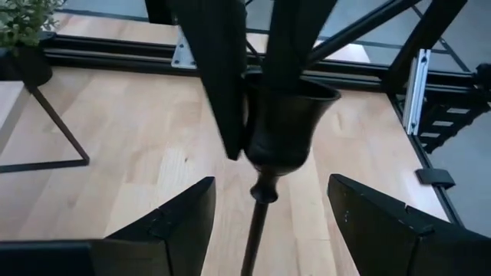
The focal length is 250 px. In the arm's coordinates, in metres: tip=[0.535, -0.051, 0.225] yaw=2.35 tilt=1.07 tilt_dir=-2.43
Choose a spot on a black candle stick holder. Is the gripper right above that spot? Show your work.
Black candle stick holder: pixel (285, 111)
Spot straight below the gripper: (270, 183)
Error right in the image ≈ -0.006 m (measured in the arm's xy plane; from this camera angle, the point appears right of the landing spot)
Error up in the image ≈ -0.006 m (measured in the arm's xy plane; from this camera angle, the point appears above the landing spot)
Image right, in the arm's axes = (cos(yaw), sin(yaw)) = (cos(2.35), sin(2.35)) = (-0.703, 0.711)
Image up, in the arm's axes = (-sin(yaw), cos(yaw)) = (-0.711, -0.703)
Move = error right × image right + error up × image up = -0.006 × (-0.703, 0.711) + (-0.006) × (-0.711, -0.703) = (0.008, 0.000) m
New position = tip + move = (0.535, -0.051) + (0.008, 0.000) = (0.543, -0.051) m
Length of the move = √(0.008² + 0.000²) = 0.008 m
Lined up (within 0.02 m)? 0.008 < 0.02, so yes
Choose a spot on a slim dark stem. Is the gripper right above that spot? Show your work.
Slim dark stem: pixel (261, 207)
Spot straight below the gripper: (270, 183)
Error right in the image ≈ -0.006 m
Error up in the image ≈ -0.014 m
Image right, in the arm's axes = (cos(yaw), sin(yaw)) = (cos(2.35), sin(2.35)) = (-0.703, 0.711)
Image up, in the arm's axes = (-sin(yaw), cos(yaw)) = (-0.711, -0.703)
Move = error right × image right + error up × image up = -0.006 × (-0.703, 0.711) + (-0.014) × (-0.711, -0.703) = (0.014, 0.006) m
New position = tip + move = (0.535, -0.051) + (0.014, 0.006) = (0.549, -0.045) m
Length of the move = √(0.014² + 0.006²) = 0.015 m
Lined up (within 0.02 m)? 0.015 < 0.02, so yes
